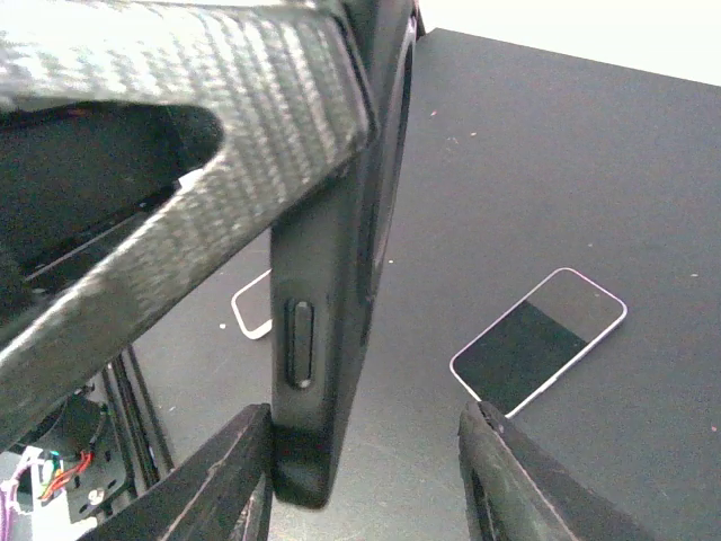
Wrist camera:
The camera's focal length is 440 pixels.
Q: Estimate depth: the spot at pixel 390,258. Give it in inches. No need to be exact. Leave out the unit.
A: 20
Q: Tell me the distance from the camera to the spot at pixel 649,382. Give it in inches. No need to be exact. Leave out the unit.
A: 13
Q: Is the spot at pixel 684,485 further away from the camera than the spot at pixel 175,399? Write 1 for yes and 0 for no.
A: 0
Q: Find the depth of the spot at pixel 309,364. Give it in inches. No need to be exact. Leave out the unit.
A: 3
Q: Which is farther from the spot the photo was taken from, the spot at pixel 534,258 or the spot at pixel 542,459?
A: spot at pixel 534,258
